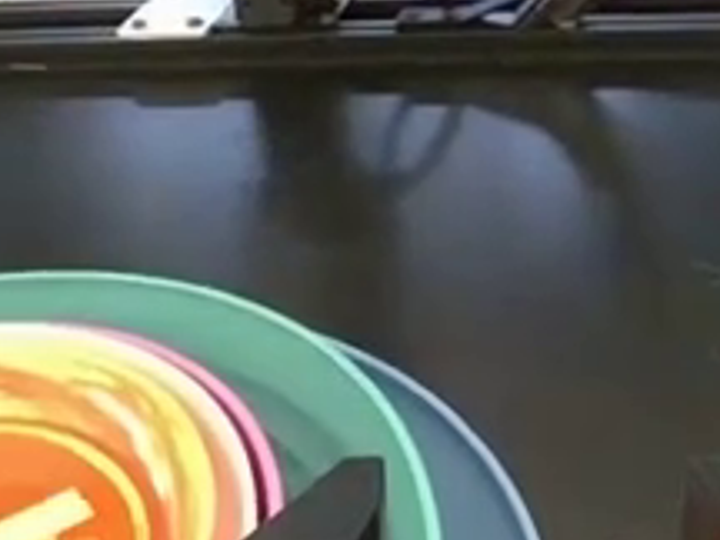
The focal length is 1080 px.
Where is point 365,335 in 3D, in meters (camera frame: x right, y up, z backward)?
(0.002, -0.022, -0.354)

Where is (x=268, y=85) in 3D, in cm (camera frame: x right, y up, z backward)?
(-4.5, 9.2, -54.8)

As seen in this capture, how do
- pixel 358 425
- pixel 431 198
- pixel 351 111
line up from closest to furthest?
pixel 358 425 < pixel 431 198 < pixel 351 111

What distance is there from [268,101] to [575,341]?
0.793 feet

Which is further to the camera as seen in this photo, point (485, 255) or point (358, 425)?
point (485, 255)

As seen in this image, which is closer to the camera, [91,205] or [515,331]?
[515,331]

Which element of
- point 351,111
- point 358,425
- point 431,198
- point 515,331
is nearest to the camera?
point 358,425

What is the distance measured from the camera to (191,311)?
293 millimetres

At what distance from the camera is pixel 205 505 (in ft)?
0.80

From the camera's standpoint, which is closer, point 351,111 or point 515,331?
point 515,331

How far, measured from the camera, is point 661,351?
32.9 cm

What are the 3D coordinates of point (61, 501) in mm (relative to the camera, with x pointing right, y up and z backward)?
(-72, -56, -265)

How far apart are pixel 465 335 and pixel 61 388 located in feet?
0.42

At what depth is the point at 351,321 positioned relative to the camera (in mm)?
363

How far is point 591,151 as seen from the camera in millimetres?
448

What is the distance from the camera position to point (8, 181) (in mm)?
482

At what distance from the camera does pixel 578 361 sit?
1.080ft

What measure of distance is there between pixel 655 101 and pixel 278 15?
199 mm

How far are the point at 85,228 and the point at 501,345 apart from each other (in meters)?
0.19

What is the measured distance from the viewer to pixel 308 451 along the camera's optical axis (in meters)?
0.27

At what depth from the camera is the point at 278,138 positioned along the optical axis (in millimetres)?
492

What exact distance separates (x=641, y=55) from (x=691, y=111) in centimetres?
6.1

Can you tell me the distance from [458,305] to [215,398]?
0.392 ft
